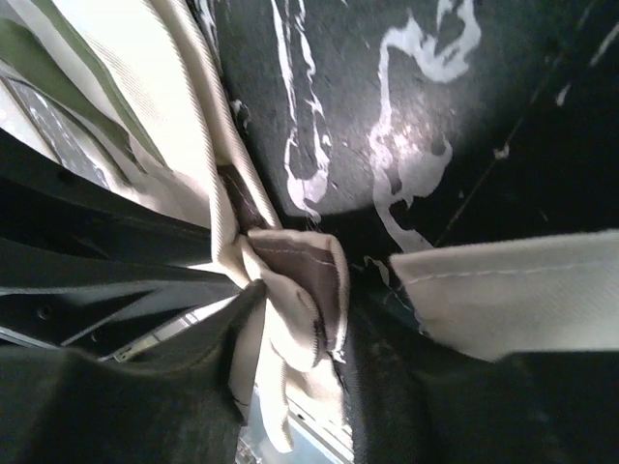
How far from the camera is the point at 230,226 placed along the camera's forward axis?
164 millimetres

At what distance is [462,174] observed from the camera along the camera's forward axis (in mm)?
87

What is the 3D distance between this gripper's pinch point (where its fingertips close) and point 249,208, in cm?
4.2

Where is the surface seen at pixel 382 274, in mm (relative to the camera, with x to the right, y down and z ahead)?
(25, 13, 129)

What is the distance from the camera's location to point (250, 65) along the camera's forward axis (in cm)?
11.7

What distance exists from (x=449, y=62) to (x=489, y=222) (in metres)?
0.037

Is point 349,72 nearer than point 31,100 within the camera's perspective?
Yes

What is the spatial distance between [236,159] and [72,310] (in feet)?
0.325

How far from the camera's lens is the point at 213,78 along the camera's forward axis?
127 millimetres

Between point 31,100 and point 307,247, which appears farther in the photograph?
point 31,100

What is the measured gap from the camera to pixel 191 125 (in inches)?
5.34

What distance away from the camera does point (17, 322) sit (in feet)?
0.475

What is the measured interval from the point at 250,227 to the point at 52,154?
1.371ft

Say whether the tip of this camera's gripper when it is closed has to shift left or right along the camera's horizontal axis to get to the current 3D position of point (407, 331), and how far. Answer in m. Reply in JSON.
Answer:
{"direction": "right", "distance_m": 0.026}

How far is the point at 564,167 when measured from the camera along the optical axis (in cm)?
7.1

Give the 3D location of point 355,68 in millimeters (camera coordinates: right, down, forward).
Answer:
(11, -41, 91)

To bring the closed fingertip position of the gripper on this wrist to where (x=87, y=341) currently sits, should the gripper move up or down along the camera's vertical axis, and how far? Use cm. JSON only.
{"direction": "down", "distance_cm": 3.0}

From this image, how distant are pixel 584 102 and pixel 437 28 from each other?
3.0cm

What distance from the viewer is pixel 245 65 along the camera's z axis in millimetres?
119

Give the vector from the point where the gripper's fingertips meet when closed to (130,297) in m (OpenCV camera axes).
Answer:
(-0.075, 0.007, 0.013)

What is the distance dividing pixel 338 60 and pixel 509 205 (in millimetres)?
53

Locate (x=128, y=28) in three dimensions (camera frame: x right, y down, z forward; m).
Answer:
(-0.060, -0.068, 0.123)

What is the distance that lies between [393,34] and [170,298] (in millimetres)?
140

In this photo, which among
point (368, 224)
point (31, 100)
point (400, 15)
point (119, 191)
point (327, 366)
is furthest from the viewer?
point (31, 100)

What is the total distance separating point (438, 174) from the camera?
0.300 ft

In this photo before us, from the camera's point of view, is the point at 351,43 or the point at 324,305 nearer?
the point at 351,43

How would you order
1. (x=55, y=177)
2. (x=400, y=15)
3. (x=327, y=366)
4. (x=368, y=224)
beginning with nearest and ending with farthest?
(x=400, y=15)
(x=368, y=224)
(x=55, y=177)
(x=327, y=366)
